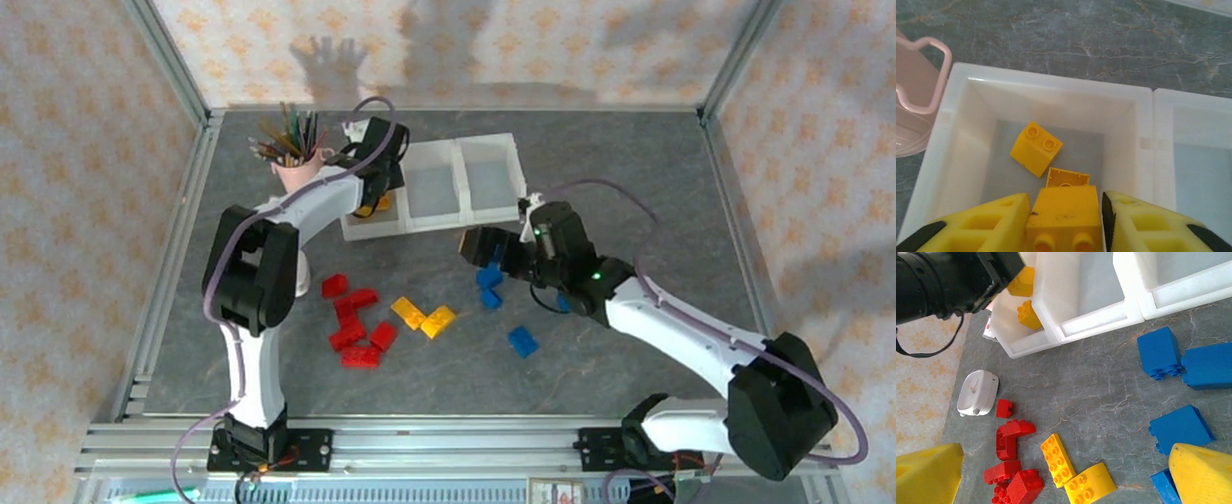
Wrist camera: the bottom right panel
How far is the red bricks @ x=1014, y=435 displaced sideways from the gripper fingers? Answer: Left 8.5 cm
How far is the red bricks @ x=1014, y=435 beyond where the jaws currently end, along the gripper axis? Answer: 19.0 cm
